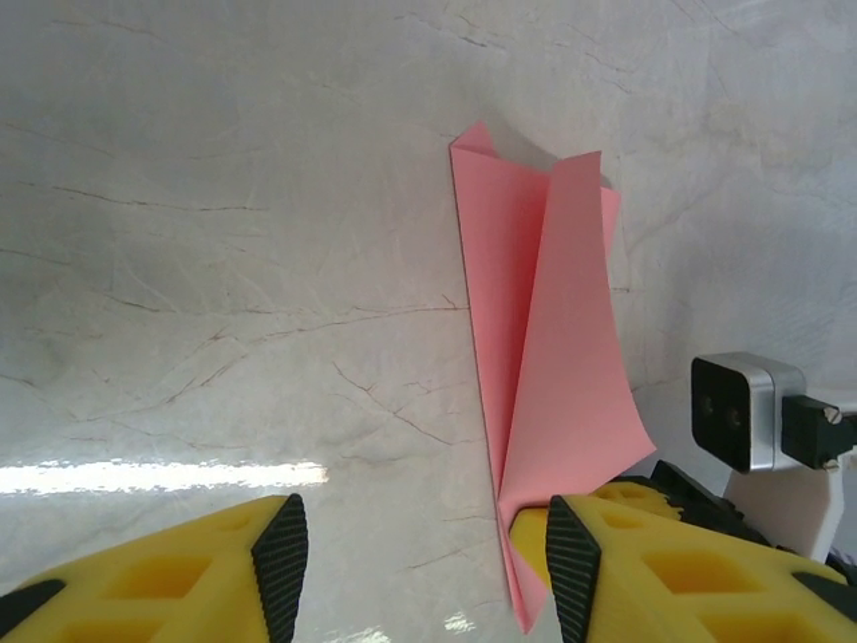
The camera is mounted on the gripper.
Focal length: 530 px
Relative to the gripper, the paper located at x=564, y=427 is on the right.
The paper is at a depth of 7.4 inches.
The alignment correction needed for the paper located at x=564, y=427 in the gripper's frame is 2.0 inches to the right and 1.7 inches down.
